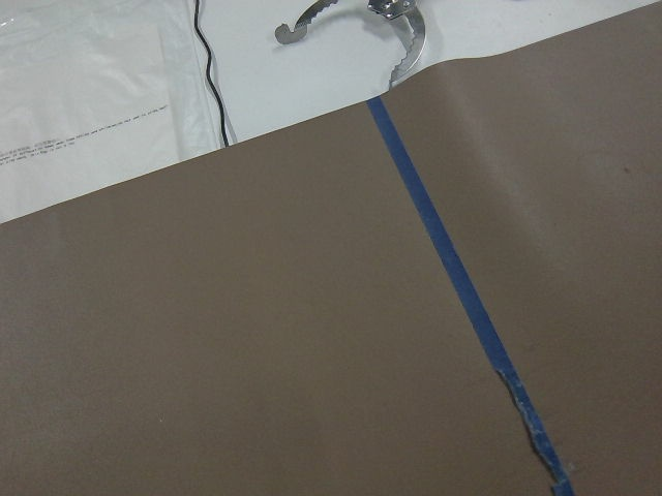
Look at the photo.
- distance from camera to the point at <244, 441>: 26 centimeters
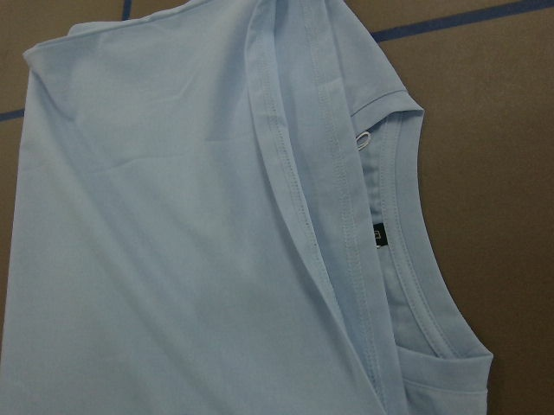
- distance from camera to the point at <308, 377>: 26 centimeters
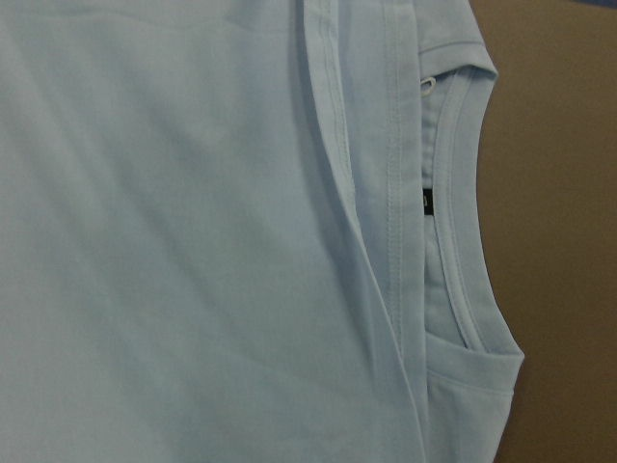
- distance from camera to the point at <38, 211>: 24 centimeters
